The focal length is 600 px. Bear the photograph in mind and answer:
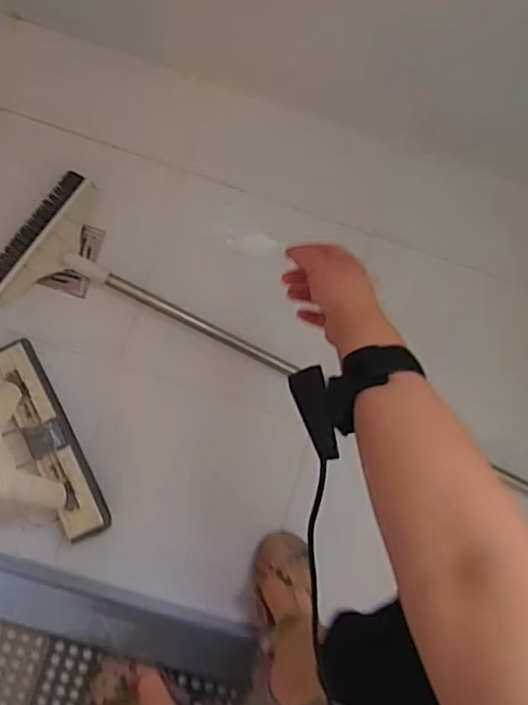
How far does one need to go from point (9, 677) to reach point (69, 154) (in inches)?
30.34

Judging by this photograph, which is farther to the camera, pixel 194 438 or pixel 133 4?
pixel 194 438

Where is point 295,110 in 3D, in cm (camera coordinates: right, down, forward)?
(4.2, -35.1, 85.5)

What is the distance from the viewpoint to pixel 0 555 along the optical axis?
82.6 centimetres

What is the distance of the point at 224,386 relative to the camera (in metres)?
0.917

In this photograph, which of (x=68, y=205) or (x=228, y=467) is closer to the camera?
(x=68, y=205)

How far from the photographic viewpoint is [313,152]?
2.905 feet

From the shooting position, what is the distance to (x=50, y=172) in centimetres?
85.4

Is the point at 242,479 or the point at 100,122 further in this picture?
the point at 242,479

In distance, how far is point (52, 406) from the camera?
0.820 m

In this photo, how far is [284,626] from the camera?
827 mm

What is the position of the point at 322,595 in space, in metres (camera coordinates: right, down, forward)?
(0.077, 0.344, 0.879)

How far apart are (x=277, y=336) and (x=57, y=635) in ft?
1.828

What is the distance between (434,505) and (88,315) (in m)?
0.625

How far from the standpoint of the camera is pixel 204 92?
0.823m

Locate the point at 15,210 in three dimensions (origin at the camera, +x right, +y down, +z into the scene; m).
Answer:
(-0.372, -0.212, 0.847)

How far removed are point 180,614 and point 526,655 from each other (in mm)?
691

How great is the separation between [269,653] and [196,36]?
0.840 m

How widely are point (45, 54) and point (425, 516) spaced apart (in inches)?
30.65

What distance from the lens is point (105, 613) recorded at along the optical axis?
0.856 m

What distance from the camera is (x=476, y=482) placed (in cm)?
37.8
